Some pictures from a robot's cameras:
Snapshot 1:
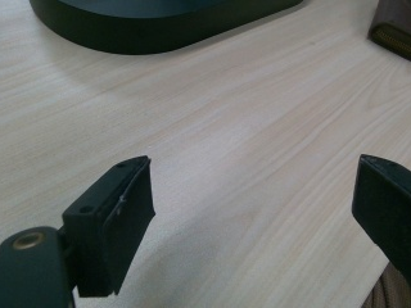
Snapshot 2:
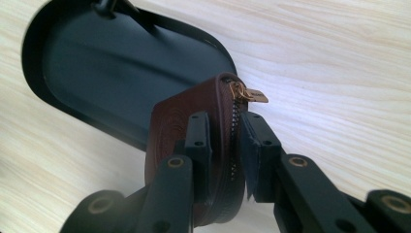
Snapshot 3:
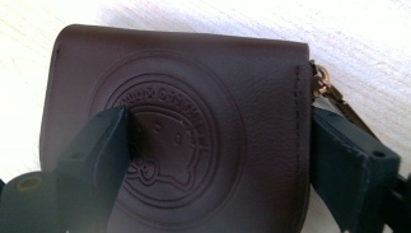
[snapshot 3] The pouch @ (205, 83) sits 4 inches from the camera.
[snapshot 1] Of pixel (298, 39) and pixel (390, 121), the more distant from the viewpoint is pixel (298, 39).
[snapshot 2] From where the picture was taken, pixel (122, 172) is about 11 inches away.
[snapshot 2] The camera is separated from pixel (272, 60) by 10 inches.
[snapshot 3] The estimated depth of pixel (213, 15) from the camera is 4 inches.
